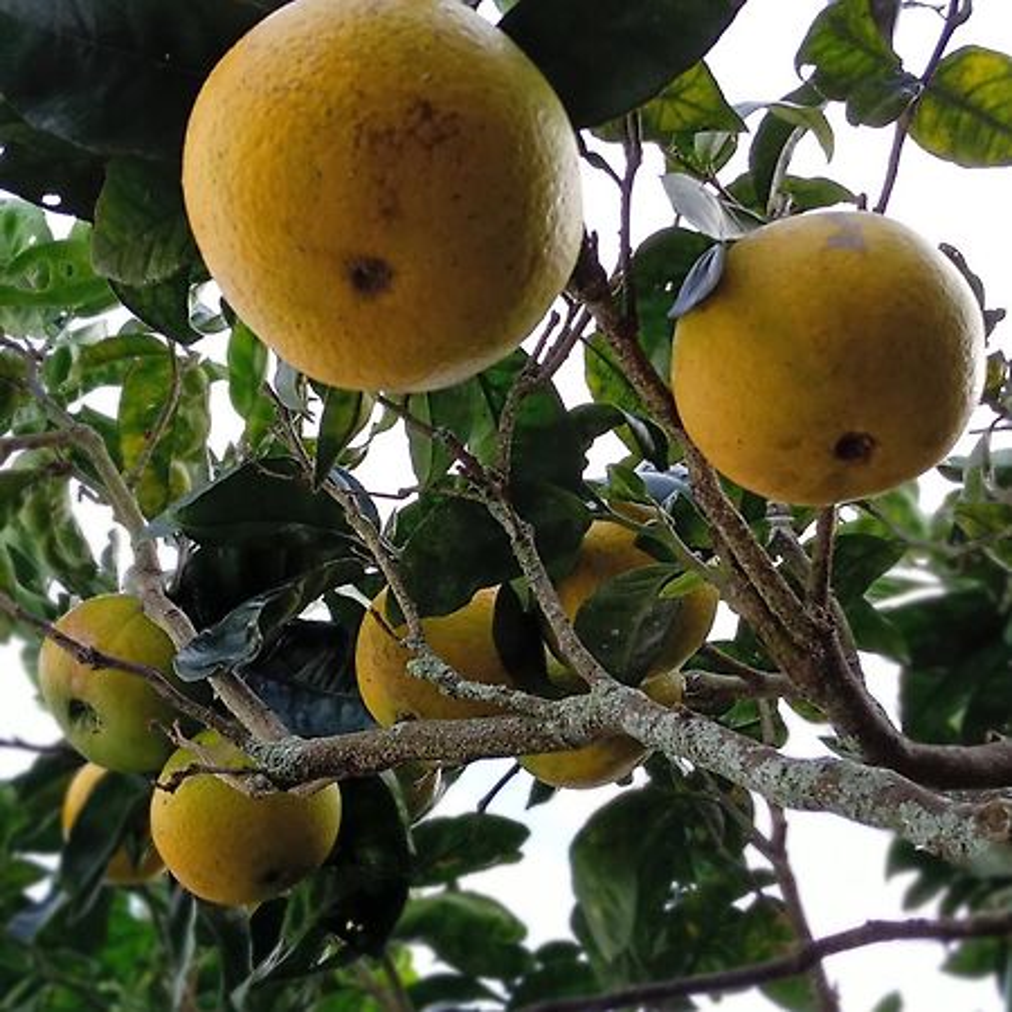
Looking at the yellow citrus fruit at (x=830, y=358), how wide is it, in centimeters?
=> Best guess: 10.0 centimeters.
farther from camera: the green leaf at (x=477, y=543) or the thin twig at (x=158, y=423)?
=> The thin twig is deeper.
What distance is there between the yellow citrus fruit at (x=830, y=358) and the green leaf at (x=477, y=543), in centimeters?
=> About 24.5 centimeters, straight-line.
